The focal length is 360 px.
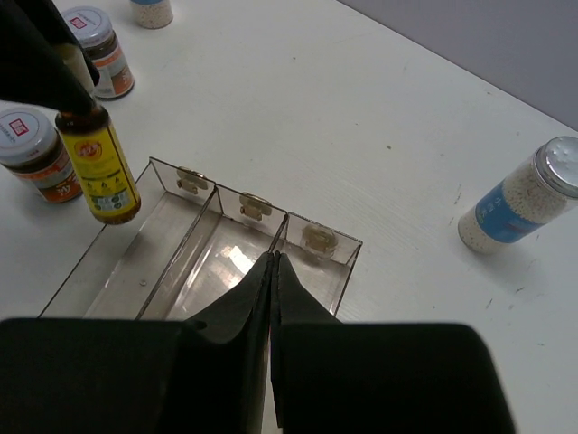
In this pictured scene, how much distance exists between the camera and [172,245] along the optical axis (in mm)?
399

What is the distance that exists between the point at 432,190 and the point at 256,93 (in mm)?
278

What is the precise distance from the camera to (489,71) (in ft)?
1.768

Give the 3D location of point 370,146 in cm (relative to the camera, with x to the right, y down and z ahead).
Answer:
(11.0, -10.2, 47.9)

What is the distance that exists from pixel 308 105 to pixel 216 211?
21.2 cm

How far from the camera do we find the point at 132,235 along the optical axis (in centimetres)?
40.0

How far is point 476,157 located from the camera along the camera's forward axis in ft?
1.586

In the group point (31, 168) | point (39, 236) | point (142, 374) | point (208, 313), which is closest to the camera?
point (142, 374)

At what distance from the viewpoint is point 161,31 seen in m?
0.552

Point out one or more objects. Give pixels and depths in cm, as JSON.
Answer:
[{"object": "yellow bottle", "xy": [100, 163], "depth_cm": 26.2}]

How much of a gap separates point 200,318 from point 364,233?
0.358 metres

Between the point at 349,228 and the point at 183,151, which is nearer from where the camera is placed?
the point at 349,228

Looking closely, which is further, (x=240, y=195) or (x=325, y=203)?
(x=325, y=203)

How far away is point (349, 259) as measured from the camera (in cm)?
38.6

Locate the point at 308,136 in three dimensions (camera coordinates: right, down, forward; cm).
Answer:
(2.6, -11.5, 47.9)

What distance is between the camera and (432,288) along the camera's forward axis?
0.397 metres

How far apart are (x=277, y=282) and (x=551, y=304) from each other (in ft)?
1.390

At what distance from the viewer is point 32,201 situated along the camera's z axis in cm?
41.1
